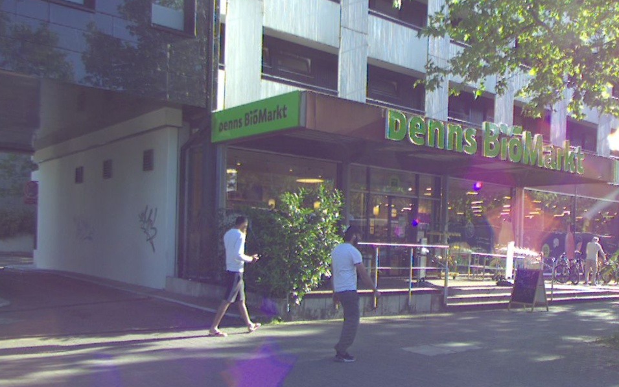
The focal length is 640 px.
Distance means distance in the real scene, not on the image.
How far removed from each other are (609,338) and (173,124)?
34.1 feet

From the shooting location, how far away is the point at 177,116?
50.6 feet

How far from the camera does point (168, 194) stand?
50.4ft

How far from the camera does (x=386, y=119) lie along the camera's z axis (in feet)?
44.3

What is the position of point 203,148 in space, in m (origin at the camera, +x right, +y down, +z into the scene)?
(-2.43, -0.98, 15.11)

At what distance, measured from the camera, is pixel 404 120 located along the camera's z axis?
13.7 meters

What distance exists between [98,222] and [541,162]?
1250 cm

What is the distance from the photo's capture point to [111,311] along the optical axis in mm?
11683

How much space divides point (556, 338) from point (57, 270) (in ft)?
50.6

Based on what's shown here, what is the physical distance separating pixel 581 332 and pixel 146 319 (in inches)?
299

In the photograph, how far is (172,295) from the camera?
45.1 feet

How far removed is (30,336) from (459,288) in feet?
32.5

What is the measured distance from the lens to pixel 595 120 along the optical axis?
104ft

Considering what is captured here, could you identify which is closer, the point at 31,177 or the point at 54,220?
the point at 54,220

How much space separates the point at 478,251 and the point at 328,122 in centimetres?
1024

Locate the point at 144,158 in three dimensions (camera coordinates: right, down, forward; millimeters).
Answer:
(-4067, -814, 16324)

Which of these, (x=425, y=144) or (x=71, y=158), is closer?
(x=425, y=144)

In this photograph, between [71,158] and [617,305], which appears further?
[71,158]

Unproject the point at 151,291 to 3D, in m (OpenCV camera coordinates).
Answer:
(-3.50, 2.12, 14.44)

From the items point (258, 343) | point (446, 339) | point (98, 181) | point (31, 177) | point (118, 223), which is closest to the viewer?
point (258, 343)

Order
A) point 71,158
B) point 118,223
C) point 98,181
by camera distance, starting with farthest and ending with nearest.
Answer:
1. point 71,158
2. point 98,181
3. point 118,223

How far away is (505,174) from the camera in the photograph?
19.8 metres

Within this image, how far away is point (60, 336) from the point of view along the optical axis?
8890mm
